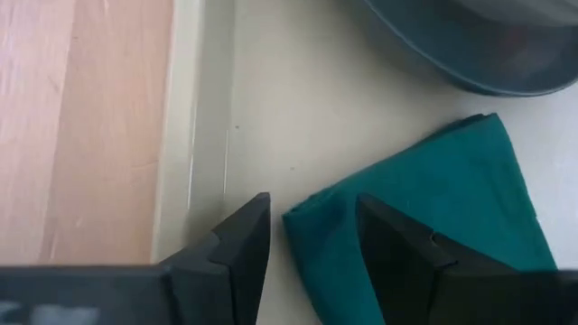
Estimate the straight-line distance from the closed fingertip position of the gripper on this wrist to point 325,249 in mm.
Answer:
18

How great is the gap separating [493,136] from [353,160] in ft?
0.24

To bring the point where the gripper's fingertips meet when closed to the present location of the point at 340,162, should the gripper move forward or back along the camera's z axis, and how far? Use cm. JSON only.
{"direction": "forward", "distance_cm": 2.0}

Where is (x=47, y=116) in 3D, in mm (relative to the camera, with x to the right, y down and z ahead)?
(-82, -15, 98)

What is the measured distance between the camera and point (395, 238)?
7.6 centimetres

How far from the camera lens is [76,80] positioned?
0.336 feet

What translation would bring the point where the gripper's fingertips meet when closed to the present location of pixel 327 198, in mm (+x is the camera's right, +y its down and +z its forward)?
(5, -3, 8)

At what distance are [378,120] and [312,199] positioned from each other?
52mm

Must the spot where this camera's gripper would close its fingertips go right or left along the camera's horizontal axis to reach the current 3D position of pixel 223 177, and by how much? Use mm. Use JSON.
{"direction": "left", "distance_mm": 35}

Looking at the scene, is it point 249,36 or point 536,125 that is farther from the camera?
point 536,125

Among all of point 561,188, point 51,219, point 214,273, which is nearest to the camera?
point 214,273

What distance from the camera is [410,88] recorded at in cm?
14.7

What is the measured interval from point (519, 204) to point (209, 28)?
0.16 m

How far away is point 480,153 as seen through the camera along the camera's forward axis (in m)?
0.14

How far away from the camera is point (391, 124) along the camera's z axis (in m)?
0.14

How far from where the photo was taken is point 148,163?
0.11 meters

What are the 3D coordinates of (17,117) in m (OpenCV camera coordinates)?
(-0.090, -0.014, 0.096)

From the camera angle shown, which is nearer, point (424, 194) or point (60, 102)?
point (60, 102)

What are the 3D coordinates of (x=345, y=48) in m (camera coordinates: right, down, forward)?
(0.027, -0.053, 0.138)

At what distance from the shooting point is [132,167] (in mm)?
104

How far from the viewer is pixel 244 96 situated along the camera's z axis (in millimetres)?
119

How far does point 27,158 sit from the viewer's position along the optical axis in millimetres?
95

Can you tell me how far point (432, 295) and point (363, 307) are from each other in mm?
62

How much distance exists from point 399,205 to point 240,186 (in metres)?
0.07

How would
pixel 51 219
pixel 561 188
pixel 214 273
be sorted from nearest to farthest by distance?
pixel 214 273, pixel 51 219, pixel 561 188

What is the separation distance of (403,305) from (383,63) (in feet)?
0.36
